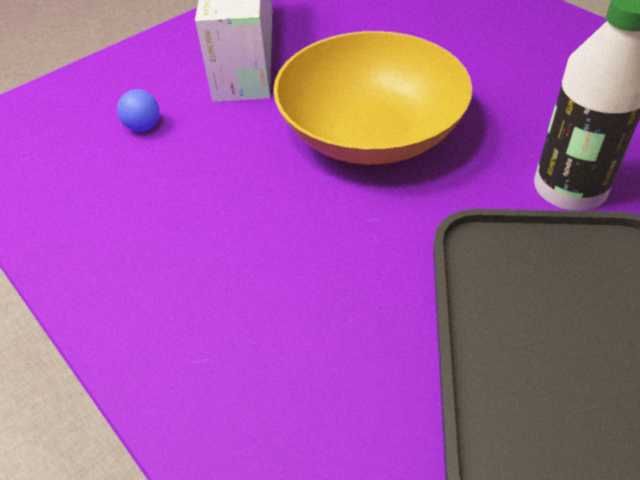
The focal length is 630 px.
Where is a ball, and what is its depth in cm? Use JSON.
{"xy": [138, 110], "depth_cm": 59.2}
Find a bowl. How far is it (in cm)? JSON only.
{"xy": [372, 96], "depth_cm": 63.3}
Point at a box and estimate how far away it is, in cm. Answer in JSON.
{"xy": [236, 47], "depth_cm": 60.1}
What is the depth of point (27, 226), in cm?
54.3
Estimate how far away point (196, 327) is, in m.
0.467
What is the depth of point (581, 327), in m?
0.448
